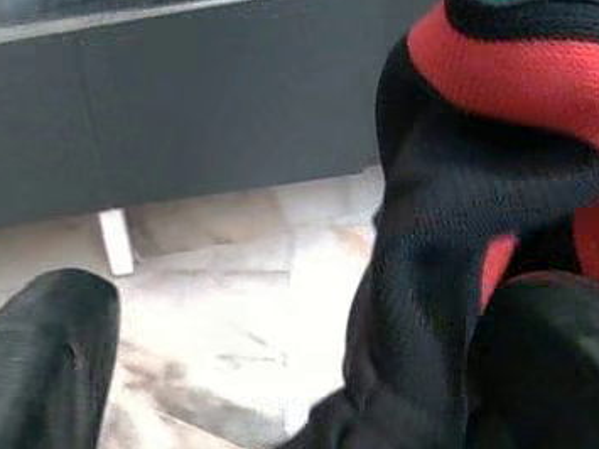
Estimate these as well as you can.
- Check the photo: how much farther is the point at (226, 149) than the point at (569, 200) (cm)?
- Close to 81.1 centimetres.
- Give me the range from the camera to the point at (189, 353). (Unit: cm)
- The depth is 98.4 centimetres.
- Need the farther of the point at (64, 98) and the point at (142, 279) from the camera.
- The point at (142, 279), it's more distant.
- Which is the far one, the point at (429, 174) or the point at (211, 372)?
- The point at (211, 372) is deeper.
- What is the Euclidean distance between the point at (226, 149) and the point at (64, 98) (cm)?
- Just about 21.4 centimetres.
